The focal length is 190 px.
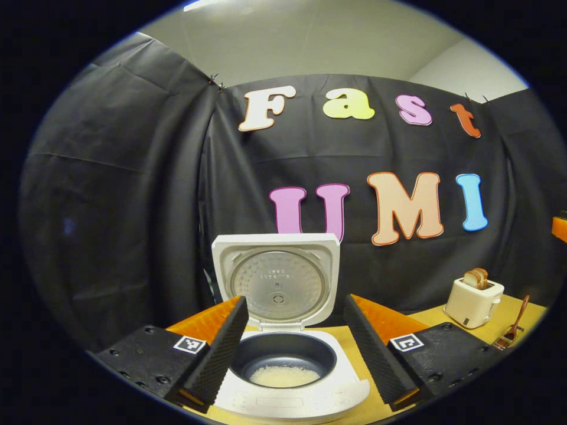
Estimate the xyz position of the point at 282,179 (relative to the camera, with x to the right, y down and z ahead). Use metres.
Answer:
(-0.004, -0.147, 0.724)

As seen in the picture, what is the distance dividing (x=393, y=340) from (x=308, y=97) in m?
0.957

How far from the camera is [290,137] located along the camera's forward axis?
0.727 metres

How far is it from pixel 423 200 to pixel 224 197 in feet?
2.591

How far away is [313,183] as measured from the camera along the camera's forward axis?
0.689m

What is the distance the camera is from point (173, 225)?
591 millimetres

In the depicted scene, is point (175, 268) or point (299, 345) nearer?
point (299, 345)

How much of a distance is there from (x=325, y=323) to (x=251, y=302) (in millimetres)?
479

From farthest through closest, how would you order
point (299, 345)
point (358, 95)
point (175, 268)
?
point (358, 95), point (175, 268), point (299, 345)

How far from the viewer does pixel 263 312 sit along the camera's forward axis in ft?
1.135

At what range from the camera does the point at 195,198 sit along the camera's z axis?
2.288 ft

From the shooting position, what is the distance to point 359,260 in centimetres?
62.8

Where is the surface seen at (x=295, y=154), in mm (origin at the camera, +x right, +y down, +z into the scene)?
(44, -262, 716)

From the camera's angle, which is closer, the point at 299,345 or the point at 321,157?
the point at 299,345

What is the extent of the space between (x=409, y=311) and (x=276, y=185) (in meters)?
0.837

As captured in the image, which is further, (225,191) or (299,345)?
(225,191)

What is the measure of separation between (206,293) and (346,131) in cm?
94.0

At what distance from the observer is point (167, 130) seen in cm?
55.0

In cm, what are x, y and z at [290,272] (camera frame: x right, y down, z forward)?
(1.3, 12.5, 33.0)

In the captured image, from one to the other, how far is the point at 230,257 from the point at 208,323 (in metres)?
0.231

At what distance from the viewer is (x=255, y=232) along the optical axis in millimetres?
740

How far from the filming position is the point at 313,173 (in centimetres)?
68.9

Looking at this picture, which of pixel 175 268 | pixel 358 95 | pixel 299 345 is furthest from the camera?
pixel 358 95
